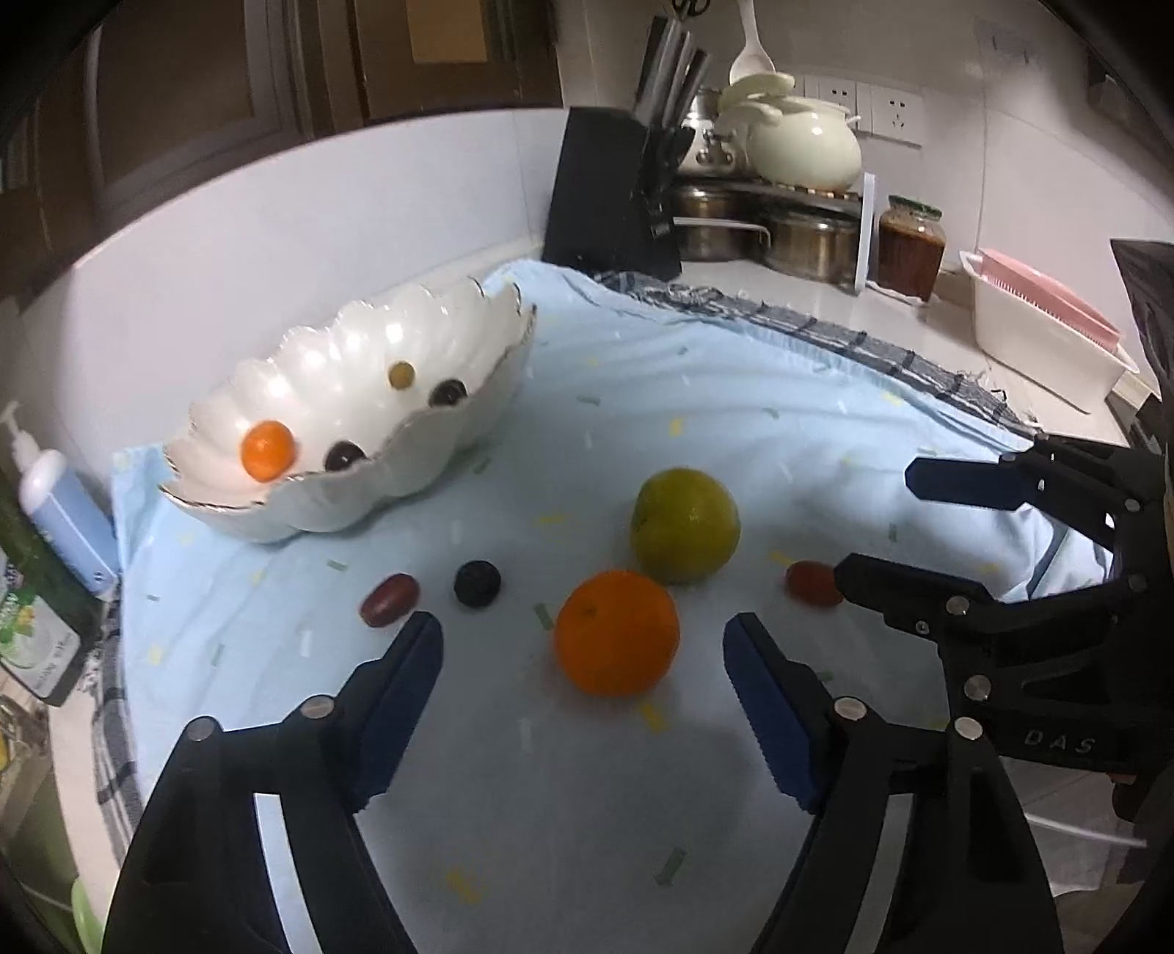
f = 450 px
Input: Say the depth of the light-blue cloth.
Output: 130 mm
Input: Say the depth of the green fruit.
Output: 171 mm
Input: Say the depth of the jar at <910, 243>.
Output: 408 mm
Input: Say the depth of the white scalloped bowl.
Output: 347 mm
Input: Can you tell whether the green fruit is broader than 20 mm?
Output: yes
